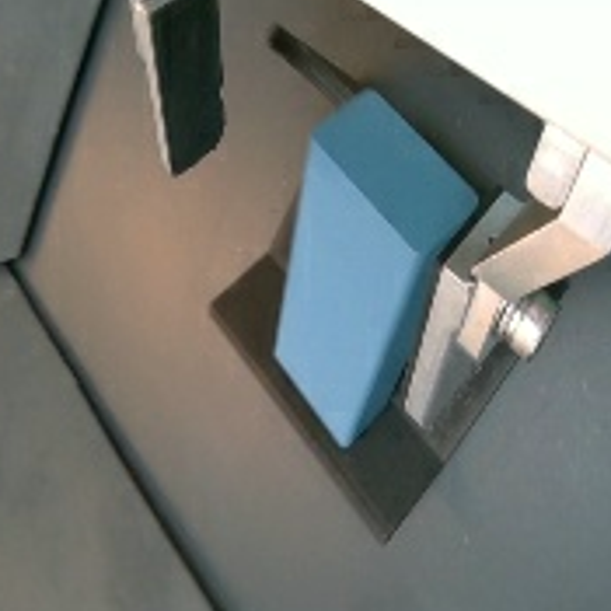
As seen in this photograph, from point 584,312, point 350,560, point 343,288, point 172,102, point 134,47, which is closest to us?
point 172,102

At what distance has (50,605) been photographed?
0.308m

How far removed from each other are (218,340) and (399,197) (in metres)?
0.167

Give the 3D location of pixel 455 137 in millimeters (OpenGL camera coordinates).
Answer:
(66, 55, -250)

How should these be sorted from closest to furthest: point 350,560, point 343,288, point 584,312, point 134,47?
point 343,288, point 584,312, point 350,560, point 134,47

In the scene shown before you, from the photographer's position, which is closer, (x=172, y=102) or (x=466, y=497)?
(x=172, y=102)

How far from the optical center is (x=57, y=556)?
1.047 ft

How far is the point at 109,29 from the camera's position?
346 mm

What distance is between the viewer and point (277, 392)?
9.97 inches

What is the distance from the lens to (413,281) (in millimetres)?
173

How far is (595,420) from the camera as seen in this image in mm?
225

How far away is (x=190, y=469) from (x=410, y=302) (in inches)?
7.76

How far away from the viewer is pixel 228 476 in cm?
31.5

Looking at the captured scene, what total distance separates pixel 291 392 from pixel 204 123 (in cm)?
12.2

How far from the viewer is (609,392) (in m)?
0.223

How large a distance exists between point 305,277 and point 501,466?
0.110 metres

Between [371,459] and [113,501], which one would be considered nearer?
[371,459]

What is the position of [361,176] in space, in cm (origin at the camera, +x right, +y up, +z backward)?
(1.7, 3.0, -17.5)

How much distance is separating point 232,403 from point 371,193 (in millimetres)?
167

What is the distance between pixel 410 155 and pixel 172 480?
227mm

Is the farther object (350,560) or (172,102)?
(350,560)

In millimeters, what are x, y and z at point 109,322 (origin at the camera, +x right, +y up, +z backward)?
(-131, -9, -358)

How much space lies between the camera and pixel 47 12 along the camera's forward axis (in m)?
0.337
